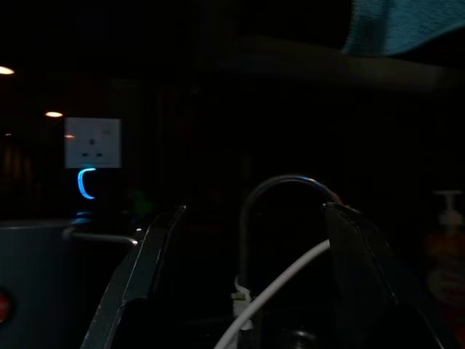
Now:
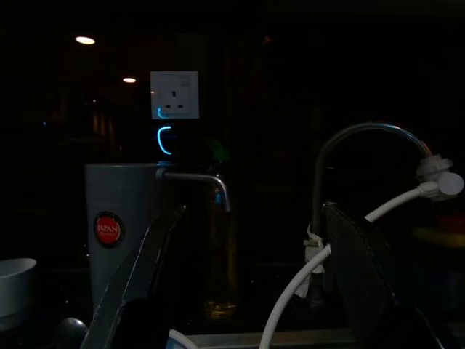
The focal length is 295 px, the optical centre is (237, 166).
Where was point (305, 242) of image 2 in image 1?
[233, 295]
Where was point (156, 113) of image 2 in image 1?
[71, 162]
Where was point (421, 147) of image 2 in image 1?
[334, 198]
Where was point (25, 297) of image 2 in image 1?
out of view
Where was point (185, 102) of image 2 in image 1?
[105, 151]
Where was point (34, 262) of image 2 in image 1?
out of view
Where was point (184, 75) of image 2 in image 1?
[104, 122]
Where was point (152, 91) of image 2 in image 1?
[69, 136]
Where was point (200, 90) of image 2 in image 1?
[122, 138]
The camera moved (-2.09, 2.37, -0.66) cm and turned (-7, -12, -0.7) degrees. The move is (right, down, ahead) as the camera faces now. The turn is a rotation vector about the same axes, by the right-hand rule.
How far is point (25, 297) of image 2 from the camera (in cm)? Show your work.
Same point in image 1: out of view, so can't triangulate
Estimated depth ≈ 42.2 cm
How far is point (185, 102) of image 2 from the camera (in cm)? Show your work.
Same point in image 1: (105, 151)
Lens distortion: small
Corrected for the turn = (105, 151) rotated by (7, 12, 0.7) degrees = (173, 115)
Disparity in y = 115 - 102 = 13 px
Pixels from centre = 115 - 166 = -51 px
Depth = (focal length × move down - pixels from centre × move ahead) / disparity = (295 × 2.37 - (-51) × (-0.66)) / 13 = (699.15 - 33.66) / 13 = 665.49 / 13 = 51.2 cm
